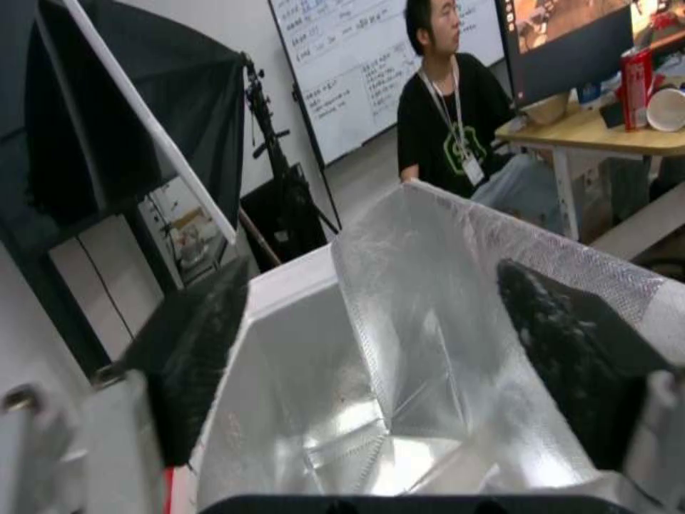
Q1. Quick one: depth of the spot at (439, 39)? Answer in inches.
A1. 55.5 inches

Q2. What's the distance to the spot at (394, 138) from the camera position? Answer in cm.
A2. 261.2 centimetres

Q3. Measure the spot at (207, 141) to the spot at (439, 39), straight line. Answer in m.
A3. 0.968 metres

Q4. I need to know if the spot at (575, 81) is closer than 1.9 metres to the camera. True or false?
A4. True

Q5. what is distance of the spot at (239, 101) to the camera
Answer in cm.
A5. 119.7 centimetres

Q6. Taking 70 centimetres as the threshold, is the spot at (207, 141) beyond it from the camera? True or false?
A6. True

